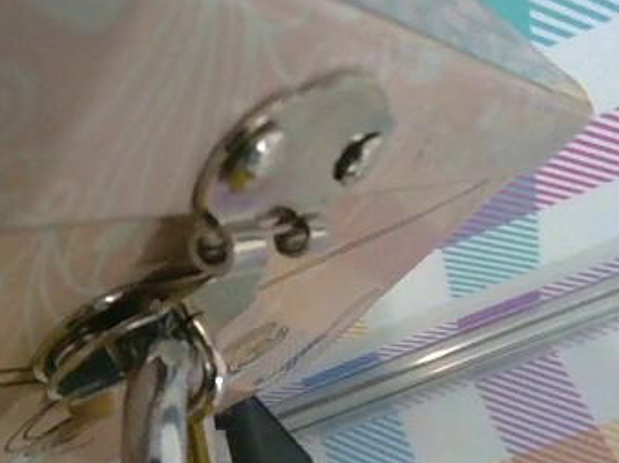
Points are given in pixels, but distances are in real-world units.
1. How far is the spot at 559,174 away from the spot at 282,451?
Around 32.7 centimeters.
2. Okay, how far behind the spot at 282,451 does the spot at 415,336 sit?
Around 22.3 centimeters.
3. depth from camera for the spot at 559,174
Around 63.4 centimeters.
4. Looking at this photo, what's the depth of the spot at 362,378?
Around 77.9 centimeters.
5. Tell me how far it is between the spot at 415,336 and the spot at 362,378.
Around 7.4 centimeters.
